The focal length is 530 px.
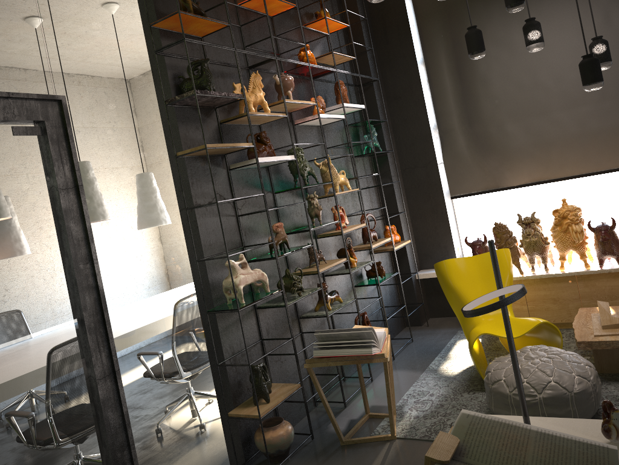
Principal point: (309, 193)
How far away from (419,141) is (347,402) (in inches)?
118

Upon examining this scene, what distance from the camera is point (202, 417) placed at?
331cm

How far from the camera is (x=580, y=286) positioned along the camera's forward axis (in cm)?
474

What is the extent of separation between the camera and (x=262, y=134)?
12.8 feet

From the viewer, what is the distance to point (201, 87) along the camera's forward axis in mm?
3502

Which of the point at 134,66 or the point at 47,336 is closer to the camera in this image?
the point at 47,336

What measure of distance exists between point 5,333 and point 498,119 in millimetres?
4751

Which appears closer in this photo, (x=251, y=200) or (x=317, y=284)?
(x=251, y=200)

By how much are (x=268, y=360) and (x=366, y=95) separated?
3.25m

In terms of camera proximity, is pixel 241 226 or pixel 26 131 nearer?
pixel 26 131

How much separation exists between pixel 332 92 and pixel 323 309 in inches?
88.7

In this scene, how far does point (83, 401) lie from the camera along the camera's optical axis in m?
2.69

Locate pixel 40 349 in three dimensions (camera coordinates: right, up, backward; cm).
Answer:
(-129, -74, -256)

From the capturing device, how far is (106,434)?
9.01ft

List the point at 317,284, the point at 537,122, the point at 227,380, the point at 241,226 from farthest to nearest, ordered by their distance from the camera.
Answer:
1. the point at 537,122
2. the point at 317,284
3. the point at 241,226
4. the point at 227,380

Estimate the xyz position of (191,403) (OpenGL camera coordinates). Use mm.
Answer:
(-719, -1274, -3252)

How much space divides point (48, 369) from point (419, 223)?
434cm

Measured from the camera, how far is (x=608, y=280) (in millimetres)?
4622

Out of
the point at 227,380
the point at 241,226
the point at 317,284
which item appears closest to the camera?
the point at 227,380

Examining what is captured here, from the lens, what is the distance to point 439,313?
6.07 m

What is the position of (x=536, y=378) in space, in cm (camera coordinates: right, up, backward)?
(134, -109, -315)

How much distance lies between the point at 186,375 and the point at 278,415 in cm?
90

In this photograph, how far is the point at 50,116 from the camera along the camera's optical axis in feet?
9.11
